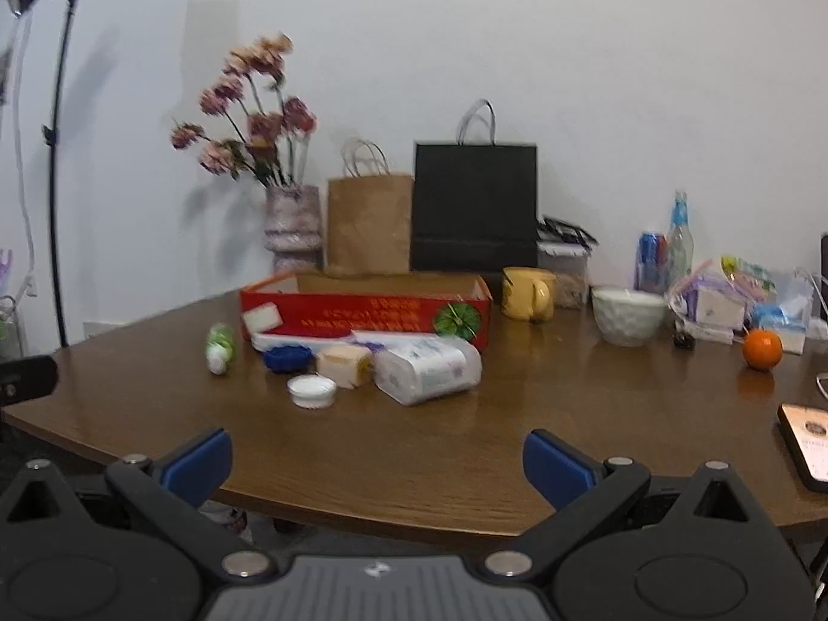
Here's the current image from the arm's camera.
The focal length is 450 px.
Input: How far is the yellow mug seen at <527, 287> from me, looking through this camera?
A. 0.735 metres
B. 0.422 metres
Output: A
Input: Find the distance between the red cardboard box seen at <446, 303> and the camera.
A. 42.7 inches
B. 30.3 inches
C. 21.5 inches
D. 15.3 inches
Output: C
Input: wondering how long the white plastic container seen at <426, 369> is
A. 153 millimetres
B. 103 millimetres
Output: B
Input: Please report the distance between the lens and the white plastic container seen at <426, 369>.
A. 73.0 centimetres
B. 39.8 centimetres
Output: B
